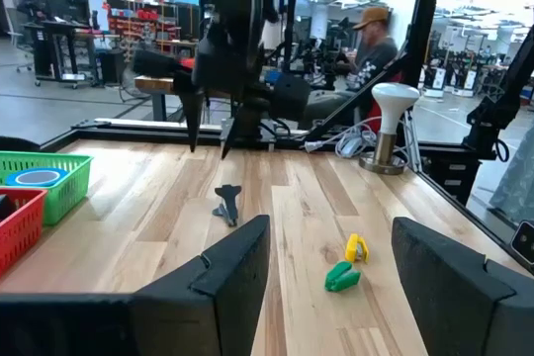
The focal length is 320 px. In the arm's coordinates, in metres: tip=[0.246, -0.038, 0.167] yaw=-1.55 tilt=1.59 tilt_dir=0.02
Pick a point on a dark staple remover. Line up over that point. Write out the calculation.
Dark staple remover: pixel (227, 202)
Where the gripper would land: below the picture
Gap right in the picture ≈ -0.103 m
Gap up in the picture ≈ 0.303 m
Picture right, in the arm's axes = (cos(yaw), sin(yaw)) = (cos(-1.55), sin(-1.55)) = (0.021, -1.000)
Picture up, in the arm's axes = (-sin(yaw), cos(yaw)) = (1.000, 0.021)
Move = gap right * picture right + gap up * picture up = -0.103 * (0.021, -1.000) + 0.303 * (1.000, 0.021) = (0.301, 0.109) m
New position = tip + move = (0.246, -0.038) + (0.301, 0.109) = (0.547, 0.071) m
Distance to move = sqrt(0.301^2 + 0.109^2) = 0.320 m
Lined up before moving (within 0.02 m)? 0.320 >= 0.02, so no
